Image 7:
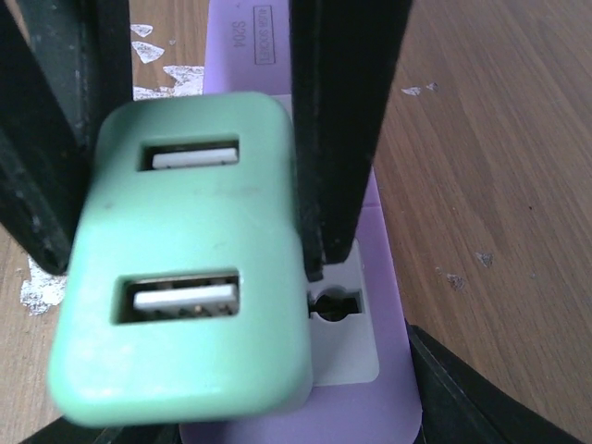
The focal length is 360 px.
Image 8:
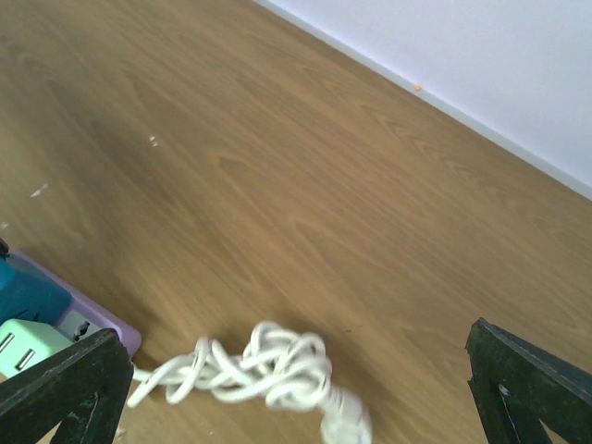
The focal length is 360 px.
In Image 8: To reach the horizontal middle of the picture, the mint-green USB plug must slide right.
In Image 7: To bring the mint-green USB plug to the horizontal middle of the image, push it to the right.
